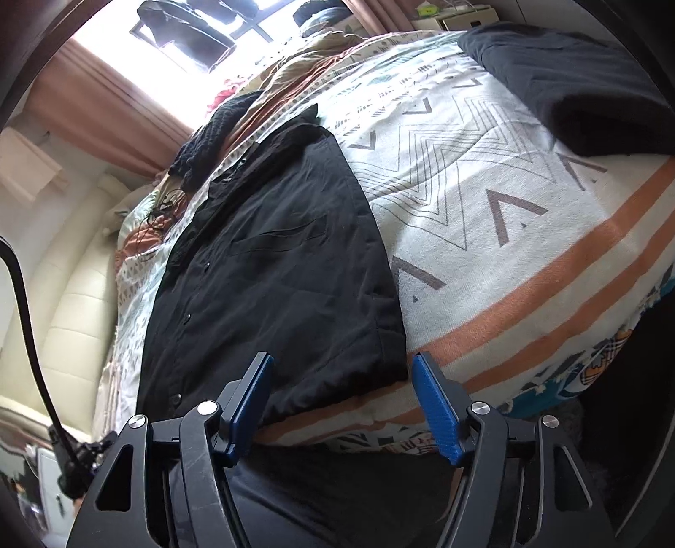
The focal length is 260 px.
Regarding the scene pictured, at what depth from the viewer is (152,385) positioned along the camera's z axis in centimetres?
26.7

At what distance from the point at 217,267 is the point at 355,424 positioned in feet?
0.840

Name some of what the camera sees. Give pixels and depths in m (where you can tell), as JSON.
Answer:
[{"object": "folded black garment", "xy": [581, 97]}, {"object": "nightstand", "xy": [459, 16]}, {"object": "bedspread", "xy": [498, 235], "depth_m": 0.130}]

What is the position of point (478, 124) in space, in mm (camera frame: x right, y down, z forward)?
(121, -146, 170)

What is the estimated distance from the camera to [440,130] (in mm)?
199

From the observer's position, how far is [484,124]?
0.165m

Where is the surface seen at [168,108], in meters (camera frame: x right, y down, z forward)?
(-1.092, -1.156, 1.066)

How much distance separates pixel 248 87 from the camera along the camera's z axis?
3.880 feet

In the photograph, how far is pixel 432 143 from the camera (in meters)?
0.199

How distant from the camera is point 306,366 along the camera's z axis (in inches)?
5.81

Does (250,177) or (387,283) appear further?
(250,177)

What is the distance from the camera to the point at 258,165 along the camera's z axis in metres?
0.378

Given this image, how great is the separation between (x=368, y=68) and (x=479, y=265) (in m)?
0.631

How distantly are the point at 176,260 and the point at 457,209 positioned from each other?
54.9 centimetres

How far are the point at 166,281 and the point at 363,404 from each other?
542 mm

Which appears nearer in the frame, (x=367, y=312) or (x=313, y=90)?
(x=367, y=312)

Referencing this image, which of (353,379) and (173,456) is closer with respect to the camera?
(173,456)

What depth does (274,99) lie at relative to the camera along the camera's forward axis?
76.5 cm
